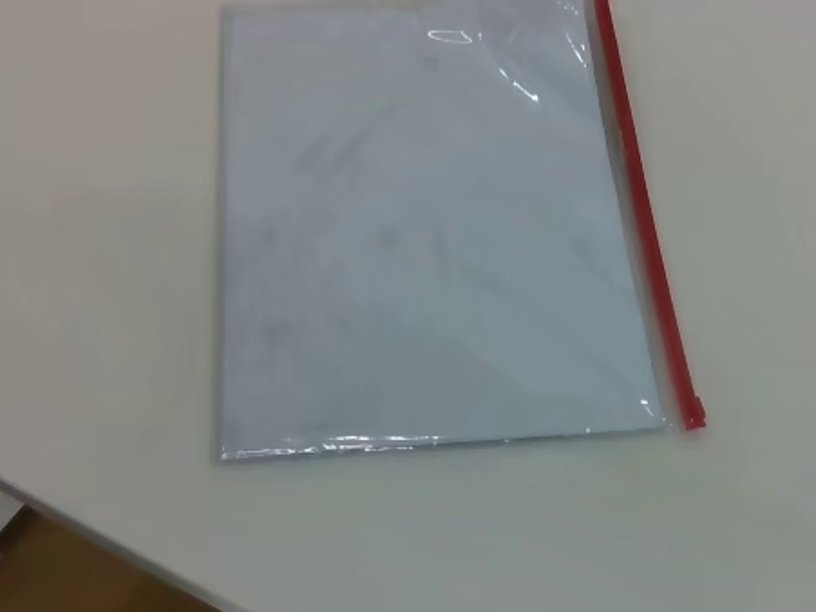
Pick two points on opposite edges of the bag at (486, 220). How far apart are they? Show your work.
Actual span ≈ 23.3 cm
Edge pixels: (220, 236), (648, 211)
Apparent span = √((648 - 220)² + (236 - 211)²) = 429 px
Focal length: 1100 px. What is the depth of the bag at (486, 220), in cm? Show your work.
Distance from the camera = focal length · actual span / apparent span = 1100 · 23.3 / 429 = 59.7 cm
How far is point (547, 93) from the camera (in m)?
0.66
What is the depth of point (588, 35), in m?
0.68
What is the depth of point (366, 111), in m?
0.64
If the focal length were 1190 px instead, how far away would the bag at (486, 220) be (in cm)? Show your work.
Distance from the camera = focal length · actual span / apparent span = 1190 · 23.3 / 429 = 64.6 cm
